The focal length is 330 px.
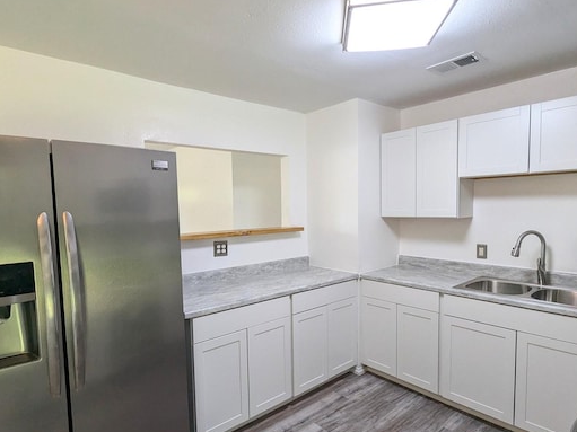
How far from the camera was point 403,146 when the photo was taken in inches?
111

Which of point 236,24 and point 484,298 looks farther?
point 484,298

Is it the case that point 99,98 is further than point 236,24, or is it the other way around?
point 99,98

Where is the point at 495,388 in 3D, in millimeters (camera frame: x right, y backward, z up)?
(1308, -2045, -1098)

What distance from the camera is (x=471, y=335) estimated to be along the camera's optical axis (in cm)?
214

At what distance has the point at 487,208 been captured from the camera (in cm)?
265

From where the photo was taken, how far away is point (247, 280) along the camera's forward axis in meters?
2.63

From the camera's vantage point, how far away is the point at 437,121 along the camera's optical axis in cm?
294

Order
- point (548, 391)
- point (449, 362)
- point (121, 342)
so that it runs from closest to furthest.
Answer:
point (121, 342) < point (548, 391) < point (449, 362)

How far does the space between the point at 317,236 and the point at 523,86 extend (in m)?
1.94

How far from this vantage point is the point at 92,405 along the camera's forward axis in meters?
1.32

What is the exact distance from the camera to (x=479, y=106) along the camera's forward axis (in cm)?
268

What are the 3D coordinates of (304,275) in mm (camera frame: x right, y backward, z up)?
(134, -2778, -515)

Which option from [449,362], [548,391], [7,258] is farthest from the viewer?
[449,362]

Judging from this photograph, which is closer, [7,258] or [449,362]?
[7,258]

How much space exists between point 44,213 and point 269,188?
3211 mm

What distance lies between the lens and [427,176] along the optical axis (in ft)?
8.79

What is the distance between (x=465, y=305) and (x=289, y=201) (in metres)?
1.65

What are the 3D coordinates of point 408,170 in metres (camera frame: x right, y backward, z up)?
(1.01, -2.81, 0.37)

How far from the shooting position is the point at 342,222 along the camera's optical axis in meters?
2.90

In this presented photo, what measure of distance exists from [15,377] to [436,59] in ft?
8.49

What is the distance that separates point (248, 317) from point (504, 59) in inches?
88.4

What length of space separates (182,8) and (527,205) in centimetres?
257
